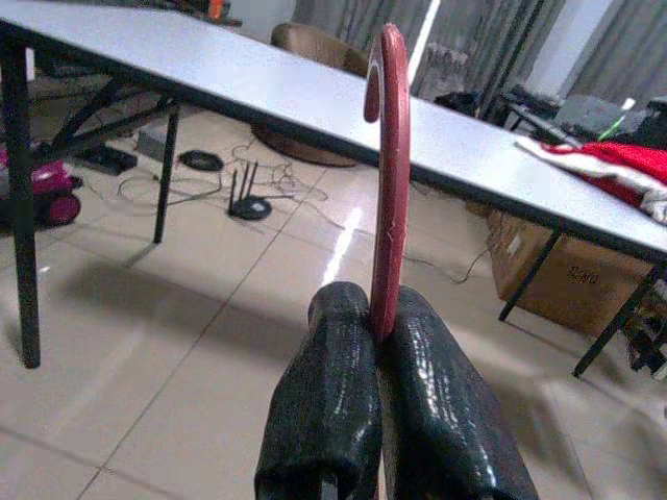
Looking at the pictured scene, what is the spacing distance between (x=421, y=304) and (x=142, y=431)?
943mm

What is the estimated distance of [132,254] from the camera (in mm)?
1262

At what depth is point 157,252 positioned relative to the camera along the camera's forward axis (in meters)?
1.305

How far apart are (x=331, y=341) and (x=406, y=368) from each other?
13 millimetres

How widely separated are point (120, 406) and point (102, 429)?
5.5 cm

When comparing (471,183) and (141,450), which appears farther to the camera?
(141,450)

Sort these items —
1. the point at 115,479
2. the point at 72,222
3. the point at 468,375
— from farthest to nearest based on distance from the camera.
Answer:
the point at 72,222 → the point at 115,479 → the point at 468,375

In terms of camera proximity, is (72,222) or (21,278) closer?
(21,278)

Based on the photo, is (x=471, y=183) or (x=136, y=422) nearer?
(x=471, y=183)

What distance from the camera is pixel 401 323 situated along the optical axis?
0.245 ft

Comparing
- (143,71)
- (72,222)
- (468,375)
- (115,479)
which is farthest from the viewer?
(72,222)

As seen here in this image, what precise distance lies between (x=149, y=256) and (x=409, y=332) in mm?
1337

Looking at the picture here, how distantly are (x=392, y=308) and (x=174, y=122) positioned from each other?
126.1 cm

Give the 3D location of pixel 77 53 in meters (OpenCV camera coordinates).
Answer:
(-0.350, -0.266, 0.563)

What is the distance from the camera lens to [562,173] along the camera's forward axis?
897 millimetres

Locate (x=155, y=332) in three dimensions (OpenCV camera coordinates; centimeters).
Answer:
(-45.5, 20.7, 105.2)

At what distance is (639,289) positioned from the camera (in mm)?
1249

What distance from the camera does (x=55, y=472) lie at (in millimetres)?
754

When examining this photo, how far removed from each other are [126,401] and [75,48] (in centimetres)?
68.4

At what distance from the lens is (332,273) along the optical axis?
1.499m

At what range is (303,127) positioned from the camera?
0.570m

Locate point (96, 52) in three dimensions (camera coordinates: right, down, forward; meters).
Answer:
(-0.326, -0.269, 0.566)

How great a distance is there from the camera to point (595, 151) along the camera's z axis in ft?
3.299
